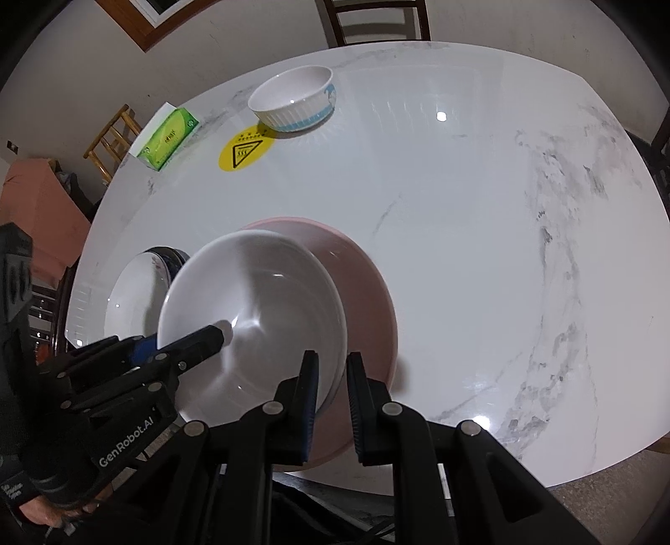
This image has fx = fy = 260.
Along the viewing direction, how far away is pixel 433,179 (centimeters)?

about 22.2 cm

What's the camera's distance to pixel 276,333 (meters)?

about 0.176 m

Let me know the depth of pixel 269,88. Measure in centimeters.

about 27.1 cm

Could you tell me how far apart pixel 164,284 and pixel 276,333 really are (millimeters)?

about 197 mm

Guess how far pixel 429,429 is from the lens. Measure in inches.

about 2.6 in

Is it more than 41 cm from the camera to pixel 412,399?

no

